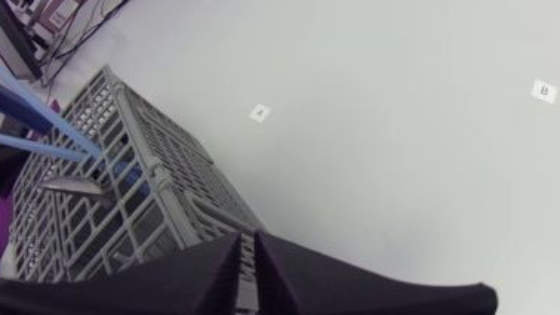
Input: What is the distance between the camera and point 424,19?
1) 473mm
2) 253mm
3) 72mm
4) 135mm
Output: 2
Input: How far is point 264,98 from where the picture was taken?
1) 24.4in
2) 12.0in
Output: 2
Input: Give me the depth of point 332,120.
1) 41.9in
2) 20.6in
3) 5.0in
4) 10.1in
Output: 4
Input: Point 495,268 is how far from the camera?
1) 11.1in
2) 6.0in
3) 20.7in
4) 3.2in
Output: 2
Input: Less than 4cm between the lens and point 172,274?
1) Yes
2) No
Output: 2
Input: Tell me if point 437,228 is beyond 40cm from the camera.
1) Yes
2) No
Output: 2
